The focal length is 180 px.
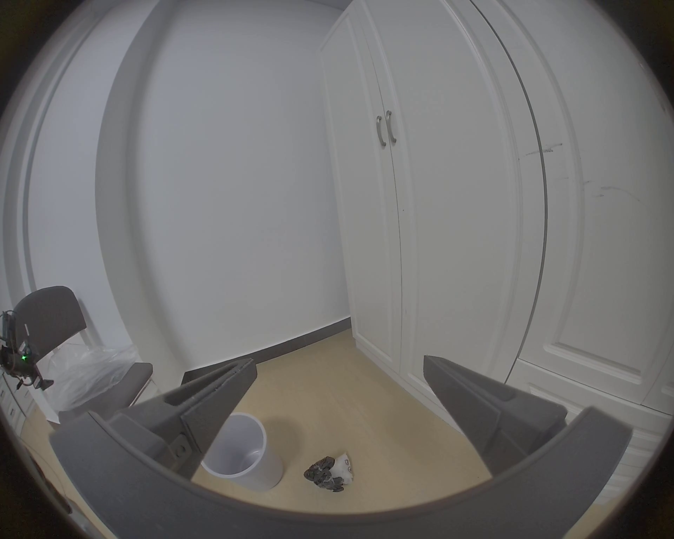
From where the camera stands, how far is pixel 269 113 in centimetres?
77.2

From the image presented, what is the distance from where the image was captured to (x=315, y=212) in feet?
3.359

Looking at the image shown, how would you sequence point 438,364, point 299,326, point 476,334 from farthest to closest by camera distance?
1. point 299,326
2. point 476,334
3. point 438,364

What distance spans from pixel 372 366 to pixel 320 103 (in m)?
1.609

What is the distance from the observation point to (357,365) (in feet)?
3.082

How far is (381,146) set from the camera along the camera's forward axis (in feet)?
1.706

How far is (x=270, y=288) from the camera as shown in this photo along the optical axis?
982 mm

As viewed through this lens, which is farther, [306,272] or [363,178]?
[306,272]

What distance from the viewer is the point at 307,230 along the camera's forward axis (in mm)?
1025

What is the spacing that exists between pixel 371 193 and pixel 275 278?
26.53 inches

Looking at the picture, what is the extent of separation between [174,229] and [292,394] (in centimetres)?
100.5

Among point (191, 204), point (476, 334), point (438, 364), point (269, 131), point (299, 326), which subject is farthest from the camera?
point (299, 326)

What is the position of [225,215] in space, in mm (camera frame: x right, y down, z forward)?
(-559, -272, 803)

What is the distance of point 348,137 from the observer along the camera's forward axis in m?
0.648

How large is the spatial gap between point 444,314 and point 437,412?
463 millimetres

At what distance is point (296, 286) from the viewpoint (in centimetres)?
105.6

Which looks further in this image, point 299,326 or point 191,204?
point 299,326

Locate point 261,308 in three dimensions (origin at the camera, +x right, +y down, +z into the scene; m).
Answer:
(-0.428, 0.222, 0.975)

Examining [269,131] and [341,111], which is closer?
[341,111]

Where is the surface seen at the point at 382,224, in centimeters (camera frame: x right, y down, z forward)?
(16.4, -16.1, 62.4)

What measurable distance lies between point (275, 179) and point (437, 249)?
85.7 cm

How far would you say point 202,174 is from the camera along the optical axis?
2.292ft

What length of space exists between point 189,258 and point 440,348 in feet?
3.752
